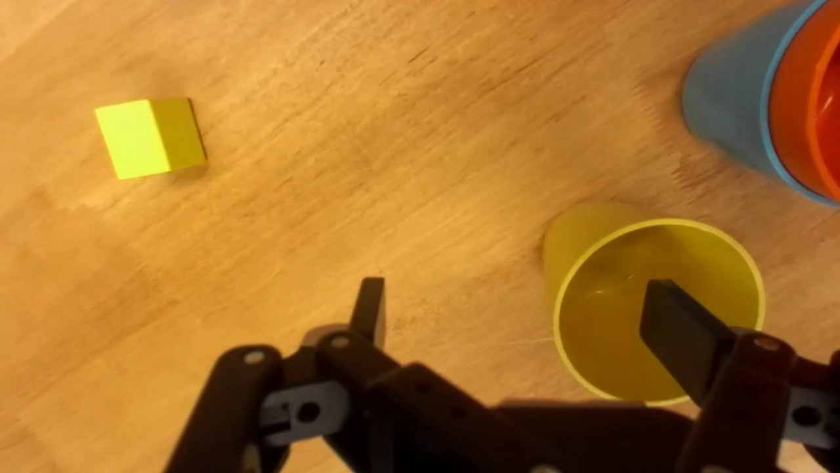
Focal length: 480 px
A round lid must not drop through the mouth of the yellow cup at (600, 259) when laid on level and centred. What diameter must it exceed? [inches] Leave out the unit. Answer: 3
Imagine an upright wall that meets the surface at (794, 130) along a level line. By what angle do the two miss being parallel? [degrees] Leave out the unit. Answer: 2
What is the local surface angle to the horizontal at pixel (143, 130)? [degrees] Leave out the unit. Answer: 1
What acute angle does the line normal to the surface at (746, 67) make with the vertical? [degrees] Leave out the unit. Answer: 83
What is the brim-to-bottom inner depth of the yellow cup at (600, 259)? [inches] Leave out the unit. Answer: 3
